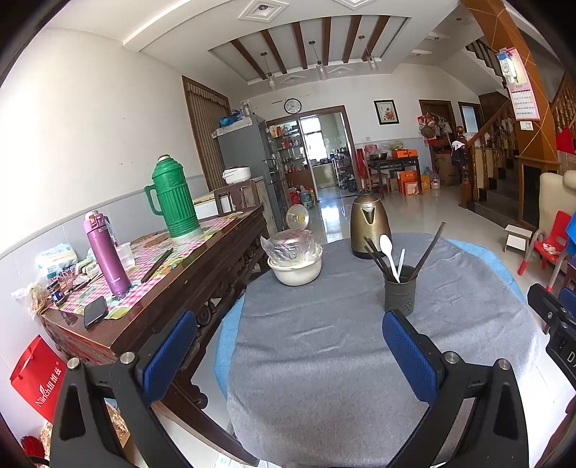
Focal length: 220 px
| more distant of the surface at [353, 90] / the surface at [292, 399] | surface at [353, 90] |
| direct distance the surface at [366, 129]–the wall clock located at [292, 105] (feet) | 5.2 |
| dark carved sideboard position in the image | [202, 266] |
